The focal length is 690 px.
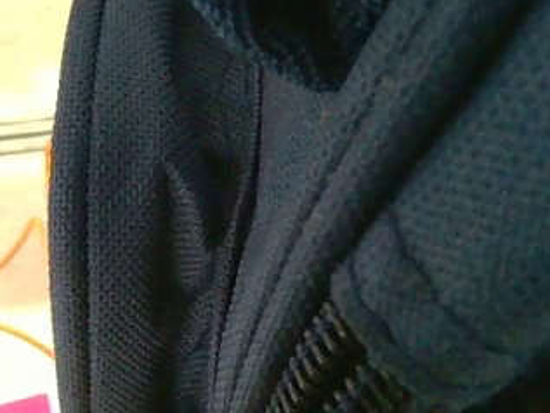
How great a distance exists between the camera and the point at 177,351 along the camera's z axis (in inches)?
3.55

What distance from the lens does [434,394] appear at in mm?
54

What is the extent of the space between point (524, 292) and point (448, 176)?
0.01m

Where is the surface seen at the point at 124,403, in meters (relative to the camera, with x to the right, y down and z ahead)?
(-0.021, 0.027, 0.091)

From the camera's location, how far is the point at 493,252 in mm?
50

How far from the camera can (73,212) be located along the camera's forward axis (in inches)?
3.54

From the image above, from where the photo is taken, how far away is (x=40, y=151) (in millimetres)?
788

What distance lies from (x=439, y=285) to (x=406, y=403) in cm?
1.0

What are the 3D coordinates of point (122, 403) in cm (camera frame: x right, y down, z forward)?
(-2.1, 2.7, 9.1)

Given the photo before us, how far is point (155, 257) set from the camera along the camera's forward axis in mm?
89

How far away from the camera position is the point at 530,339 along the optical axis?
0.05 m

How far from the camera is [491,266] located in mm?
50

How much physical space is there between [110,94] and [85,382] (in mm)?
40

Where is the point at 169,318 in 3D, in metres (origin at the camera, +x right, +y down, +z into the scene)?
(-0.014, 0.015, 0.090)

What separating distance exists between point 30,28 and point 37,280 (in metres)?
0.27

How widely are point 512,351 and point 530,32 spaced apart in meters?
0.02

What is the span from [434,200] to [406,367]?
1.3 centimetres

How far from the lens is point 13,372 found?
0.69 m
